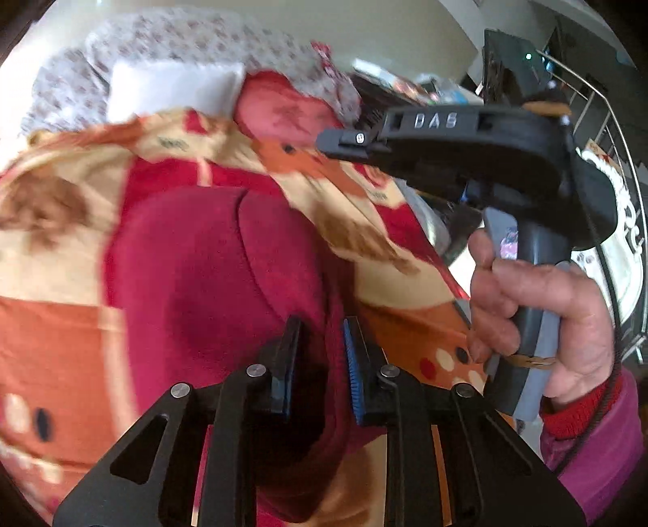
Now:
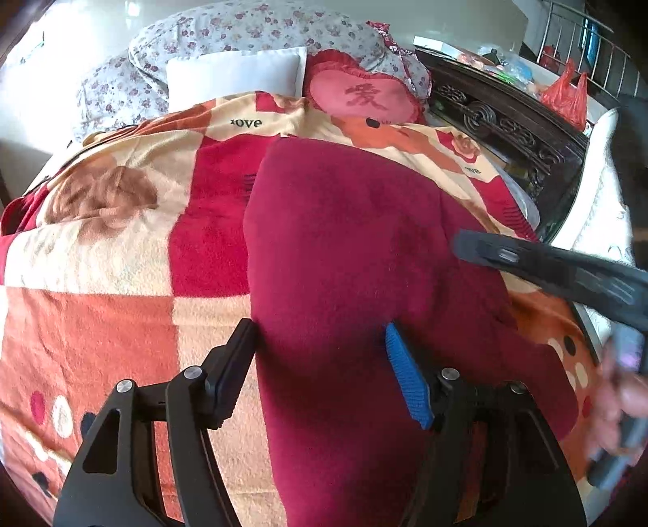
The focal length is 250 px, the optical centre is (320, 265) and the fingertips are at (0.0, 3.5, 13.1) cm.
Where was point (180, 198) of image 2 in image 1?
[108, 216]
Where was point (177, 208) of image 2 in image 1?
[106, 225]
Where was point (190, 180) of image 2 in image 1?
[118, 198]
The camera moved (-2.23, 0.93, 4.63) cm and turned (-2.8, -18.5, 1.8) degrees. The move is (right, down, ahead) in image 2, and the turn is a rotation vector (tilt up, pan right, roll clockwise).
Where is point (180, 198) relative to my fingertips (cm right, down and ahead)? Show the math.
In image 1: (108, 216)
Lens distortion: too large to triangulate
Depth by eye ≈ 25.5 cm
Right of the camera ≈ -16.6 cm
Down from the camera ≈ -7.8 cm
From the fingertips = (right, down, depth) - fingertips = (-16.6, -7.8, 25.5) - (0.0, 3.5, 13.1) = (-16.6, -11.3, 12.4) cm
Between the fingers? no
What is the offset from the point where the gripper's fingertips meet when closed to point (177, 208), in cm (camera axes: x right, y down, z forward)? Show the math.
In image 1: (106, 225)
Lens distortion: too large to triangulate
Depth by eye ≈ 24.1 cm
Right of the camera ≈ -16.0 cm
Down from the camera ≈ -6.4 cm
From the fingertips = (right, down, depth) - fingertips = (-16.0, -6.4, 24.1) - (0.0, 3.5, 13.1) = (-16.0, -9.9, 11.0) cm
Between the fingers? no
